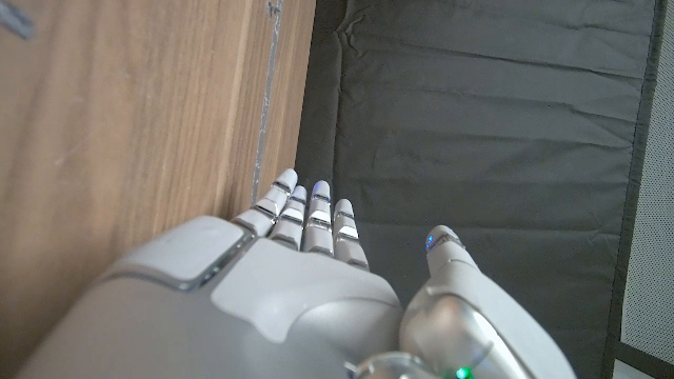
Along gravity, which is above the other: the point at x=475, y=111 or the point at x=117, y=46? The point at x=475, y=111
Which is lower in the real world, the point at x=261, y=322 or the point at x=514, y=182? The point at x=261, y=322
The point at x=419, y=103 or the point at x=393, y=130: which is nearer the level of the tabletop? The point at x=393, y=130
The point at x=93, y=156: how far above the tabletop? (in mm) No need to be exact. About 0 millimetres
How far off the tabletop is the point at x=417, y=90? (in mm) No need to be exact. About 253 millimetres
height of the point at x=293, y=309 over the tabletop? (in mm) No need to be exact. About 76 millimetres
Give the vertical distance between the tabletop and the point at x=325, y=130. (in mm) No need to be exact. About 57 millimetres
